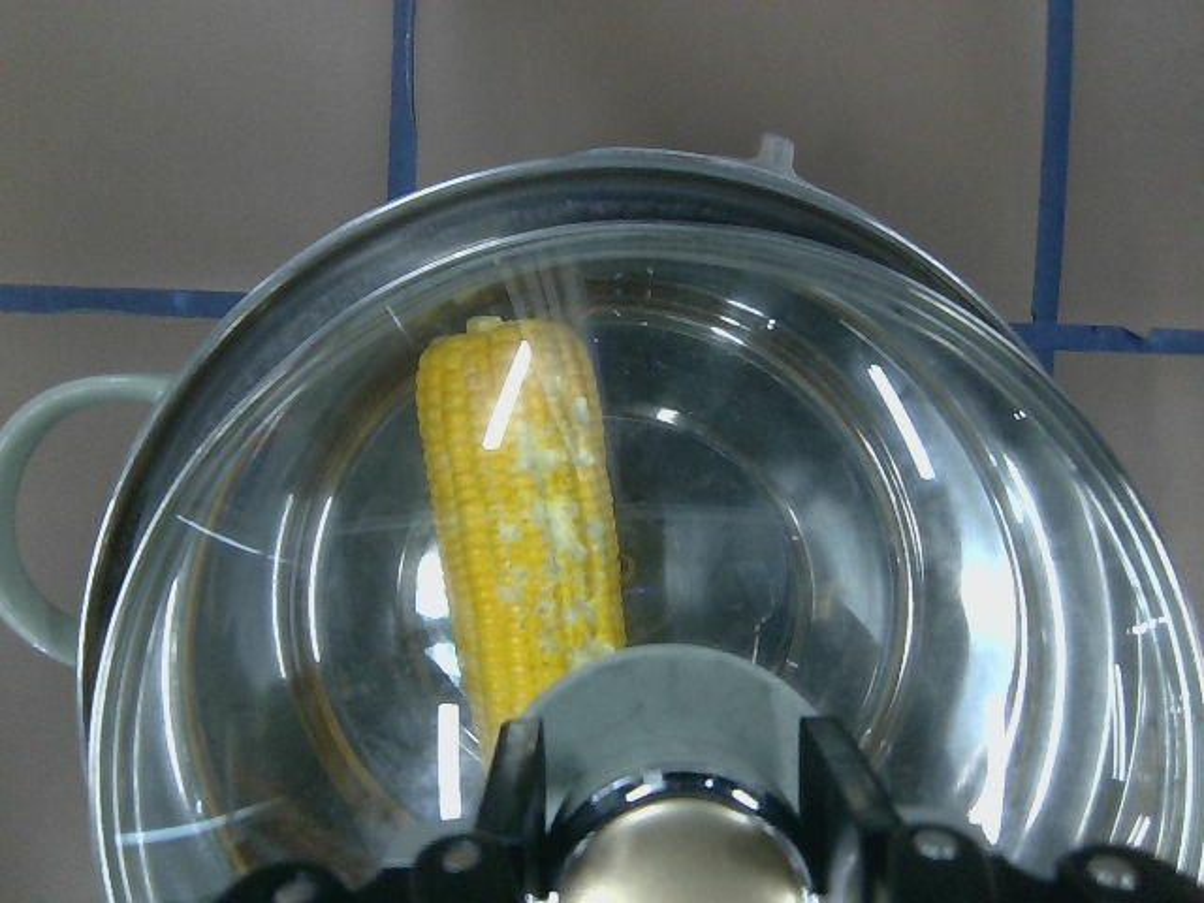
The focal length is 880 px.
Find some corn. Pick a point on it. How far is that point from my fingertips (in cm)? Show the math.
Where the fingertips would meet: at (670, 766), depth ~ 16.0 cm
Corn: at (508, 394), depth ~ 22.9 cm
Ahead = object depth - fingertip depth = 22.9 - 16.0 = 6.9 cm
Right of the fingertips ~ -3.7 cm
Down from the fingertips ~ -7.3 cm
Total distance = sqrt(ahead**2 + right**2 + down**2) = sqrt(6.9**2 + (-3.7)**2 + (-7.3)**2) = 10.7 cm
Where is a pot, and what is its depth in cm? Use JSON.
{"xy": [868, 506], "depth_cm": 26.4}
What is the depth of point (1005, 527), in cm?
22.4
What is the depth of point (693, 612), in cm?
27.4
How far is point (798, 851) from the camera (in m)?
0.13
